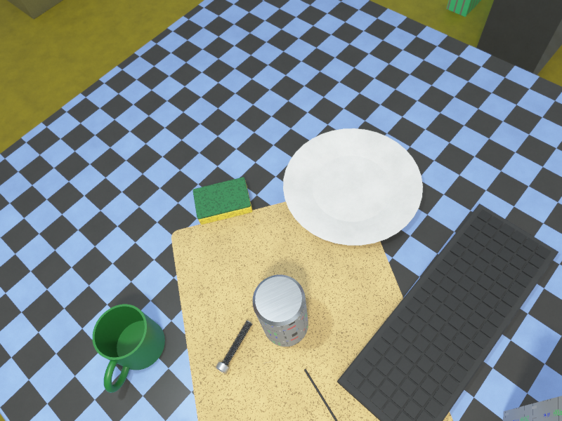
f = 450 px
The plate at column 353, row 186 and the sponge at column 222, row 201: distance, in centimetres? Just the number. 22.1
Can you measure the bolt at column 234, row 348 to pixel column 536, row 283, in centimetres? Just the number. 44.2
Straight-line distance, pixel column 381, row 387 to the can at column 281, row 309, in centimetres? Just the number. 17.9
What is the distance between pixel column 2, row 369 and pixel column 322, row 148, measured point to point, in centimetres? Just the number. 60.9
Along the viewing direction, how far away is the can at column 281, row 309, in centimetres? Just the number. 54.5
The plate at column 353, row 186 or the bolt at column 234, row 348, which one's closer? bolt
